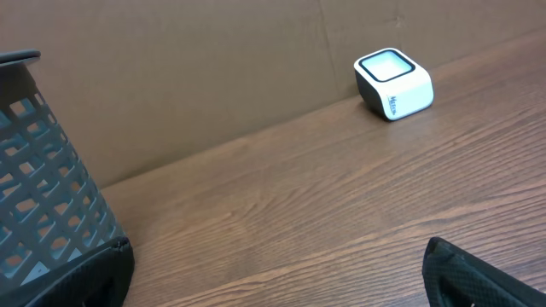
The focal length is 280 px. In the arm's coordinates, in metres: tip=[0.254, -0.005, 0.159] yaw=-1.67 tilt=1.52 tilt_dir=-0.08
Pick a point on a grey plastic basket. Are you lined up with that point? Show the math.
Grey plastic basket: at (57, 220)
Where the gripper would land if lowered vertically: below the picture
Offset right in the picture ≈ -0.229 m
Offset up in the picture ≈ 0.127 m
Picture right, in the arm's axes = (cos(yaw), sin(yaw)) = (cos(-1.67), sin(-1.67)) = (-0.099, -0.995)
Picture up, in the arm's axes = (-sin(yaw), cos(yaw)) = (0.995, -0.099)
Move = offset right × picture right + offset up × picture up = -0.229 × (-0.099, -0.995) + 0.127 × (0.995, -0.099) = (0.149, 0.215) m
Target = tip + move = (0.254, -0.005) + (0.149, 0.215) = (0.403, 0.210) m
Length of the move = √(0.149² + 0.215²) = 0.262 m
Lined up (within 0.02 m)? 0.262 ≥ 0.02, so no
